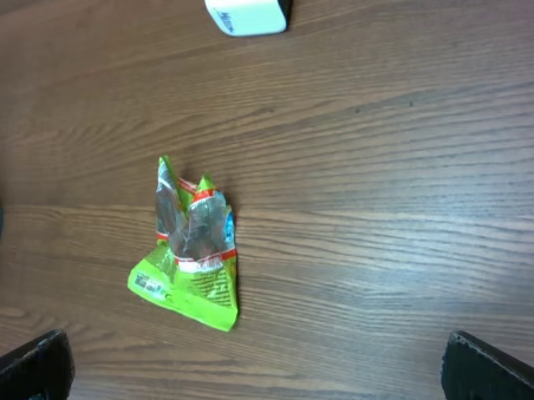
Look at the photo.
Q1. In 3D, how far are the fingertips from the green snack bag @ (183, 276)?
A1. 325 mm

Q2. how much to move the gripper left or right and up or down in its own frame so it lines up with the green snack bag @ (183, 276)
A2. 78 mm left; 163 mm down

